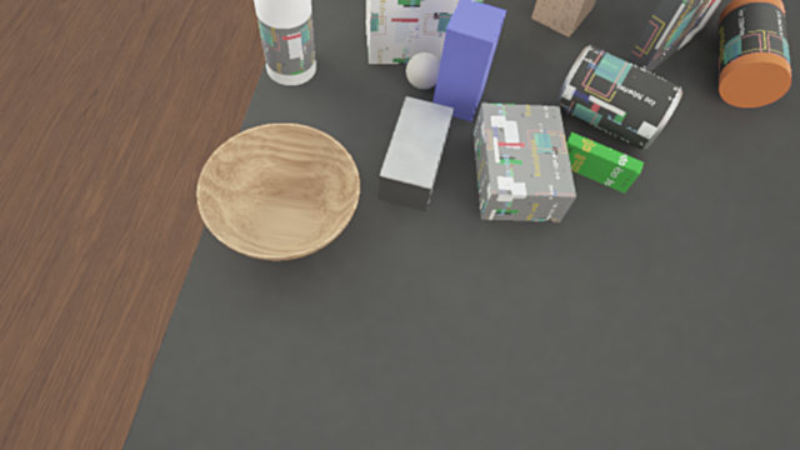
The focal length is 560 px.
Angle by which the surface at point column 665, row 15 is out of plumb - 0 deg
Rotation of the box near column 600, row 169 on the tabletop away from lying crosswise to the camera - 27 deg
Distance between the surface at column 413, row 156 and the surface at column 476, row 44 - 12cm
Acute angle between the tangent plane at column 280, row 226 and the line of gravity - 90 deg
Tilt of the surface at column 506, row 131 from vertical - 90 deg
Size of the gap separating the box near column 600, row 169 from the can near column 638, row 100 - 3cm
